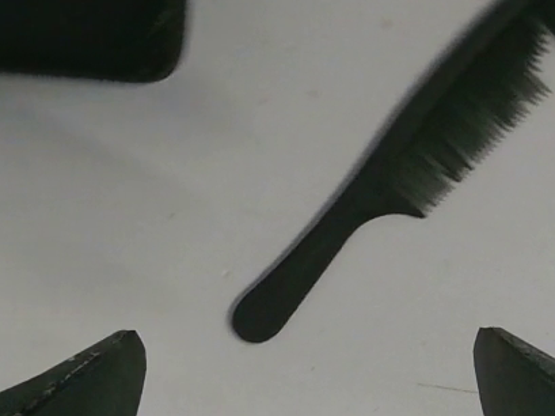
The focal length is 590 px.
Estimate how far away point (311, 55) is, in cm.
21.6
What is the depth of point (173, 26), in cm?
18.6
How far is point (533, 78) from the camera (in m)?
0.213
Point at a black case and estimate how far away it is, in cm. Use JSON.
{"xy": [63, 6], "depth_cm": 19.0}
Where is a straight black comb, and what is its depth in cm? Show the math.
Pixel: (471, 101)
Edge pixels: (399, 109), (466, 175)
Size in the image = √((466 − 399)² + (175 − 109)²) = 94 px
Actual size ≈ 3.6 cm
Distance from the camera = focal length × actual size ÷ size in the image = 590 × 3.6 ÷ 94 = 22.6 cm
